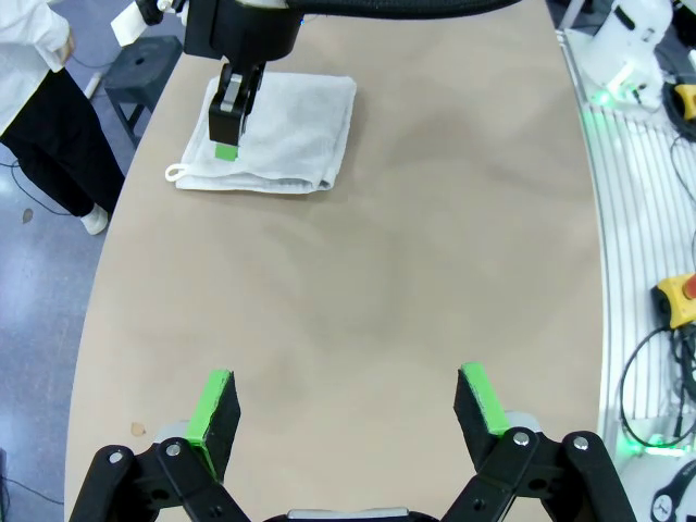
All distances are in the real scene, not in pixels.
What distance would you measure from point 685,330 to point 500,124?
45.7 cm

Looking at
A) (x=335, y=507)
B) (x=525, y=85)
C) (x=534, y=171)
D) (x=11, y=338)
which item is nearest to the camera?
(x=335, y=507)

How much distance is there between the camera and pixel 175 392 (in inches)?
14.67

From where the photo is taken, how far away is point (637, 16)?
460mm

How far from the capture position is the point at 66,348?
1275 millimetres

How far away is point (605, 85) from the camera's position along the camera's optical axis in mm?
626

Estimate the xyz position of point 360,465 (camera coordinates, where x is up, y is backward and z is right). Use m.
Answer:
(-0.191, -0.349, 0.013)

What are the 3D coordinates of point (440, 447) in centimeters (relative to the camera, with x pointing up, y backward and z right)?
(-17.6, -35.2, 9.2)

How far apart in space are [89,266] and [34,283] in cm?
34.6

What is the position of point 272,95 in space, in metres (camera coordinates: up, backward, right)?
(0.227, -0.479, -0.098)

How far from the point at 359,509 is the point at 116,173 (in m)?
1.225

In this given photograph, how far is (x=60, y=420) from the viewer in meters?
1.190

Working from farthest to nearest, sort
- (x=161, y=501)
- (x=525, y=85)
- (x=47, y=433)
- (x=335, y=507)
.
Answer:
(x=47, y=433) > (x=525, y=85) > (x=335, y=507) > (x=161, y=501)

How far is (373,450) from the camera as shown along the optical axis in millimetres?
353

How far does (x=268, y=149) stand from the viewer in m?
0.453

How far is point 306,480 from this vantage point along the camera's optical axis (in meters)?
0.346

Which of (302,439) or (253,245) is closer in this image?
(302,439)

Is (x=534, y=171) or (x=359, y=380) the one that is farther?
(x=534, y=171)

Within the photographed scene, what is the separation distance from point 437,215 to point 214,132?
0.247 metres

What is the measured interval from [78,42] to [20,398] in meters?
2.100

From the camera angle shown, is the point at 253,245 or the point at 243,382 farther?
the point at 253,245

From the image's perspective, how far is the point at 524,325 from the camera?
38.5 cm

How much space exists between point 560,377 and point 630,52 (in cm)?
64.1
